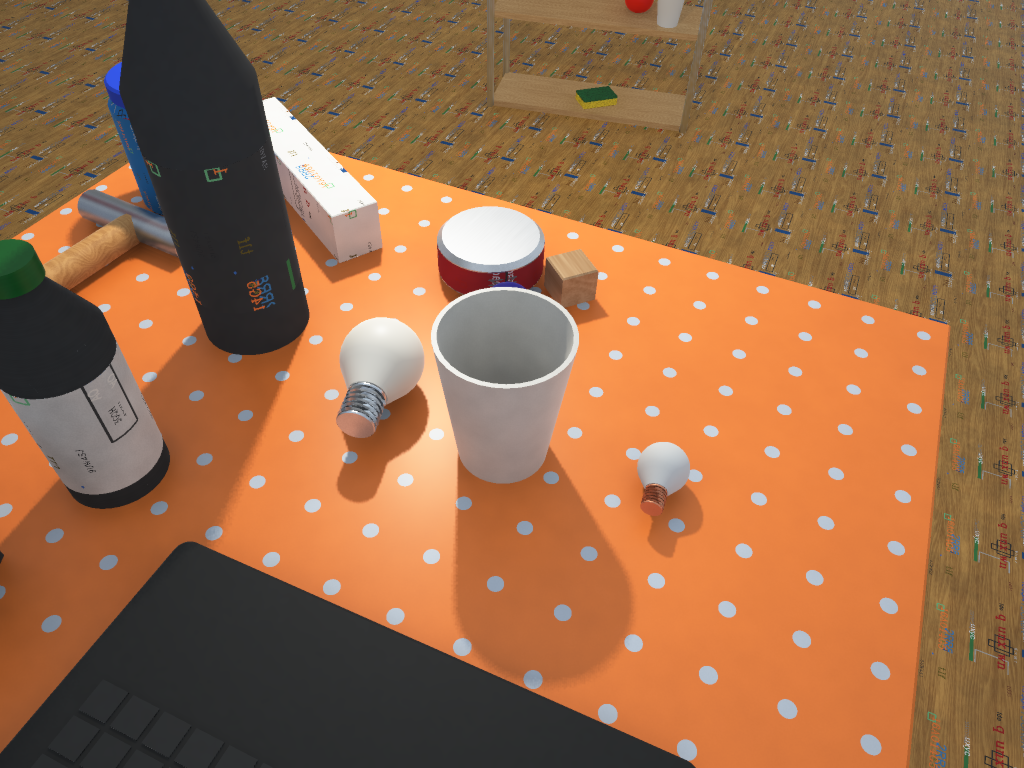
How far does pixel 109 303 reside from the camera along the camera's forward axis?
592 millimetres

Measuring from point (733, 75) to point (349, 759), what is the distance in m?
2.425

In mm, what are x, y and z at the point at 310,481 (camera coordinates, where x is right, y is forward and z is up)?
(-126, 482, -61)

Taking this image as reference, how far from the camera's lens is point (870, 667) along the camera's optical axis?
0.408 m

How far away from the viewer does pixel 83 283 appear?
0.607 metres

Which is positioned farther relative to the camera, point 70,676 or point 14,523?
point 14,523

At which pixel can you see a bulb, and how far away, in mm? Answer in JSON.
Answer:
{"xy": [376, 372], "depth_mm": 487}

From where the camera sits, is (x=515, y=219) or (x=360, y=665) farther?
(x=515, y=219)

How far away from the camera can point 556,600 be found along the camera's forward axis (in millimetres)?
430

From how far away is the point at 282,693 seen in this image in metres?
0.380

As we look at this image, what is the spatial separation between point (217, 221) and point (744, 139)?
1.909 meters

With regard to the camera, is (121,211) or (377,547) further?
(121,211)

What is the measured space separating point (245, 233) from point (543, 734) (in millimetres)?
341

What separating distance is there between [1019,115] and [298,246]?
2.385 meters

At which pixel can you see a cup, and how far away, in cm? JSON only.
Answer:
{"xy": [504, 354], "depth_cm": 48.7}

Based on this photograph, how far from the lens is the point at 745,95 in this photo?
2283mm

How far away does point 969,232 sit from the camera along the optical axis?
182.9cm

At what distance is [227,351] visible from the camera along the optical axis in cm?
55.8

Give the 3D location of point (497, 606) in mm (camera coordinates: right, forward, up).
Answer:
(-8, 427, -123)
